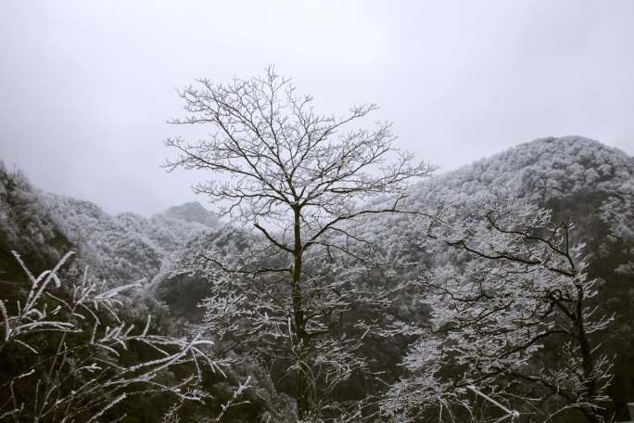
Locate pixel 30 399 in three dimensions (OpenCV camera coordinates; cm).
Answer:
(-438, 287, 568)

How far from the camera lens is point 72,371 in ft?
3.77

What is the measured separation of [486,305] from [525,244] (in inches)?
92.9

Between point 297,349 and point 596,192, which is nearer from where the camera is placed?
point 297,349

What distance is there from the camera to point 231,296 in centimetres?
561

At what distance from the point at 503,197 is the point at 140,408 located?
8.53 metres

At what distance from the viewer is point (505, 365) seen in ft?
26.3

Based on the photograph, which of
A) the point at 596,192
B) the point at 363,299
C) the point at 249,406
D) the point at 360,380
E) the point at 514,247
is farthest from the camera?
the point at 596,192

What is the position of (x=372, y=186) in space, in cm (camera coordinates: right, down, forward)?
(84, -37, 564)

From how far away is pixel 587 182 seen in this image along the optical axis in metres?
29.4

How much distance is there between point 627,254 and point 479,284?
22.7 meters

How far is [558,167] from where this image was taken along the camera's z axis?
107ft

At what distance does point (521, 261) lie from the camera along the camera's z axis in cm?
647

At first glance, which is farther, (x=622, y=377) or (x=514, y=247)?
(x=622, y=377)

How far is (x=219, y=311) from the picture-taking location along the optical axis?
18.3 feet

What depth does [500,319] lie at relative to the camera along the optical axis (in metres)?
8.40

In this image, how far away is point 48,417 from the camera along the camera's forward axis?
249 inches

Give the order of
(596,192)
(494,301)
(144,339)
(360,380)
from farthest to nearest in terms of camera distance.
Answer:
(596,192), (360,380), (494,301), (144,339)

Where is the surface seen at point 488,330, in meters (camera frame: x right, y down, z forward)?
(3.13, 2.18, 6.81)

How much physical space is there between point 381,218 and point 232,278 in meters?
32.8

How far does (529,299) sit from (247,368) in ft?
35.6

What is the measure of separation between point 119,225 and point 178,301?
18277mm
